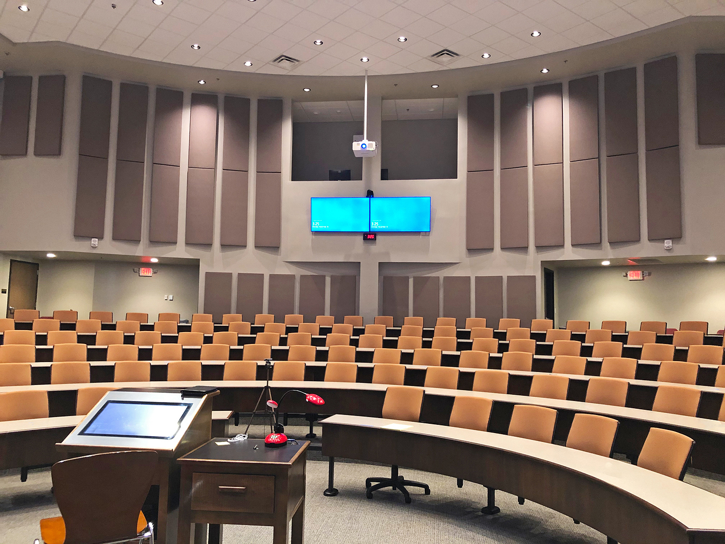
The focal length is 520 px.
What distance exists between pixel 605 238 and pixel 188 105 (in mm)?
10382

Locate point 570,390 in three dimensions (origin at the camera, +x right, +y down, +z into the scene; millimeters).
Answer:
(2476, 1415, 6145)

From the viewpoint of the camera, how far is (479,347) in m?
8.62

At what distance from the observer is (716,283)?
11.5 metres

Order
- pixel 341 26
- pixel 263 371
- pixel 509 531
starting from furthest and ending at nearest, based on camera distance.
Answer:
pixel 341 26, pixel 263 371, pixel 509 531

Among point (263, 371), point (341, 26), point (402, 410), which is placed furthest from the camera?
point (341, 26)

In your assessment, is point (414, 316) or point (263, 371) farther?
point (414, 316)

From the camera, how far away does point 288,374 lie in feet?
20.9

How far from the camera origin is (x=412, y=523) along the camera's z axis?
396 centimetres

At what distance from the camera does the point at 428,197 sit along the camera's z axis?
12648 mm

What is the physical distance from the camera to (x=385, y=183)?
508 inches

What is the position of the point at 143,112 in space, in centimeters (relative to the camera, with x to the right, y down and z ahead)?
(-532, -386, 1252)

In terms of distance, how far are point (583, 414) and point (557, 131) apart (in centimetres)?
946

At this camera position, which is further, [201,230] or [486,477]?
[201,230]

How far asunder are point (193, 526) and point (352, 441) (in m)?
2.08

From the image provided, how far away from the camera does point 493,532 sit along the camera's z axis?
3828 mm

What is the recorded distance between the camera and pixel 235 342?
29.6 feet

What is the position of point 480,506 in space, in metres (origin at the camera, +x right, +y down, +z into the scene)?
(1.00, 1.97, 4.34)

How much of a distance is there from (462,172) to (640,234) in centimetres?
418

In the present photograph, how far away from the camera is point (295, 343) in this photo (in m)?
8.95

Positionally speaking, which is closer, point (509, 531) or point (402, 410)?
point (509, 531)

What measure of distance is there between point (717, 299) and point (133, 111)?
14.2m

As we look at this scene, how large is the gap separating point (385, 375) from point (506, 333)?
530 cm
